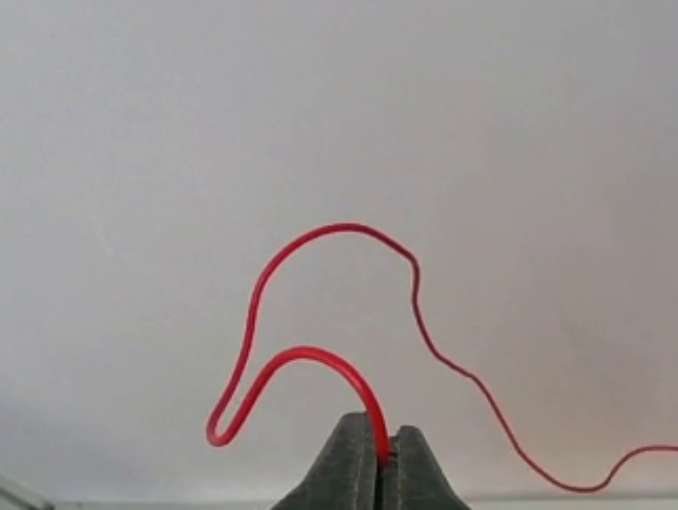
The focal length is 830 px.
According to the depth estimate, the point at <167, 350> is 49.6 cm from the camera.
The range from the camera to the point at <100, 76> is 33.0 cm.
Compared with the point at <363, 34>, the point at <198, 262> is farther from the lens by 13.1 cm.
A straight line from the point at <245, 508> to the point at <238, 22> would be 46.4 cm long.
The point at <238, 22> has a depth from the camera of 29.3 cm.
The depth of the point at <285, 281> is 40.6 cm.
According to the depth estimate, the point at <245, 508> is 65.7 cm from the camera.
